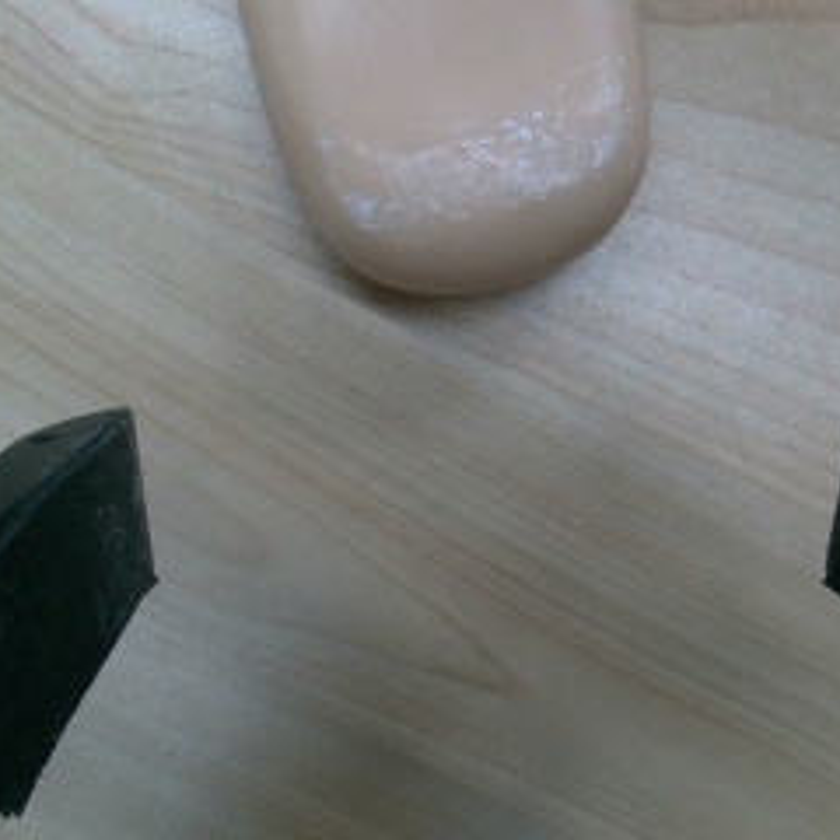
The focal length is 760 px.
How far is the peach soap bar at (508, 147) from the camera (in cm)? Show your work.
Physical span: about 5.1 cm
Endpoints: (281, 147), (645, 147)
Span in the image = 645 - 281 = 364 px
Distance from the camera = focal length * physical span / span in the image = 760 * 5.1 / 364 = 10.6 cm
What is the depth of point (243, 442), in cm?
13.0
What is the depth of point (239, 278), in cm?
12.8
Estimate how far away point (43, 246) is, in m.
0.127
